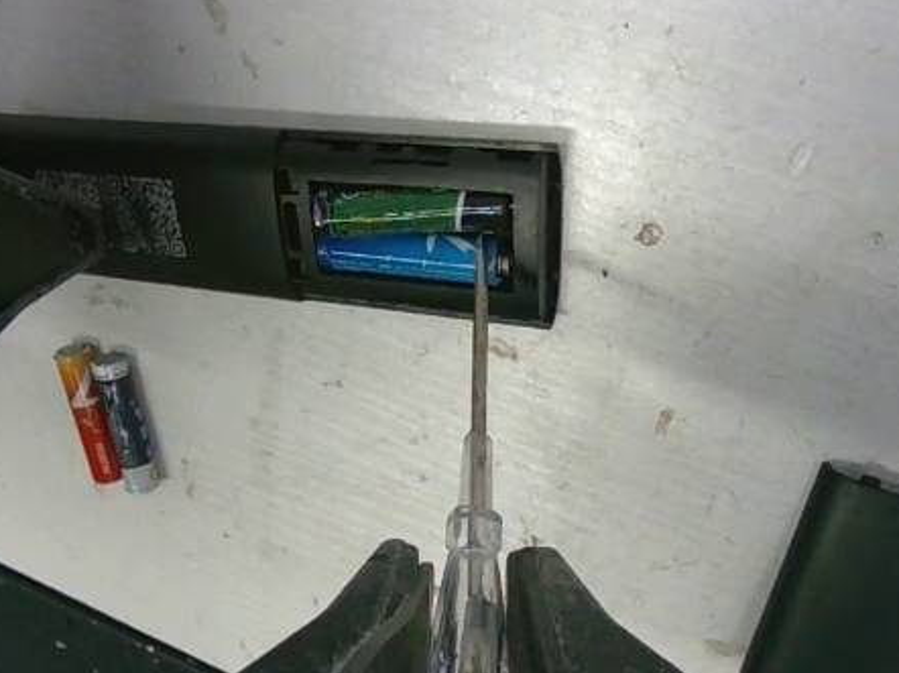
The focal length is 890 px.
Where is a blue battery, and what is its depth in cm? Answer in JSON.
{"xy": [409, 257], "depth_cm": 19.3}
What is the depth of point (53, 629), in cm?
33.2
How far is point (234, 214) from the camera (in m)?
0.199
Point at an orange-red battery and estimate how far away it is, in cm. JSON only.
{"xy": [74, 354], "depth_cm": 25.0}
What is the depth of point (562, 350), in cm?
20.4
